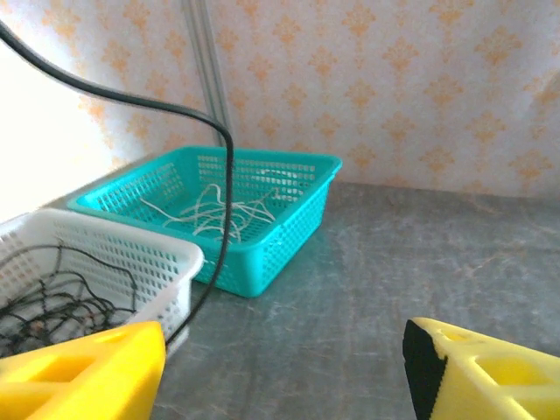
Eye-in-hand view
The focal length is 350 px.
Camera-to-white basket located at (130,253) range? (in cm)
Answer: 41.2 cm.
Distance from camera: which is greater, the teal basket located at (270,253) or the spot at (504,367)?
Answer: The teal basket located at (270,253).
Need depth of the spot at (534,292) from the camera. (in cm)
Answer: 37.5 cm.
Camera distance of the spot at (368,387)? (in cm)
Answer: 30.8 cm.
